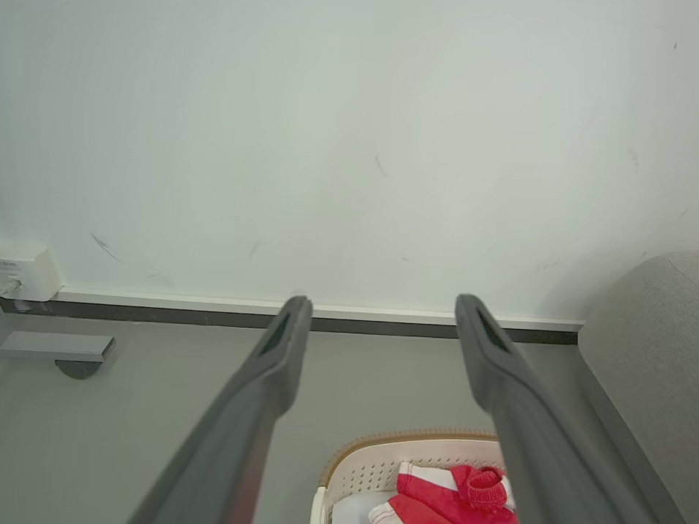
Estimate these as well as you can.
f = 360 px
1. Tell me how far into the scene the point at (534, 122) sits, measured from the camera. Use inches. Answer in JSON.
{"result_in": 21.4}
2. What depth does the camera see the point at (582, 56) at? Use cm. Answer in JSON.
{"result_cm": 49.4}
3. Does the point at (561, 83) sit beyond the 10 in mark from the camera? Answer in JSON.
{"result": true}
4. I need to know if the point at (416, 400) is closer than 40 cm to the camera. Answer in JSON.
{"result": false}
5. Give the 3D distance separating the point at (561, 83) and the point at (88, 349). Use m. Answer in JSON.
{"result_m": 0.854}
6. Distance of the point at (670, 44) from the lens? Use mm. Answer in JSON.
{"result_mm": 479}
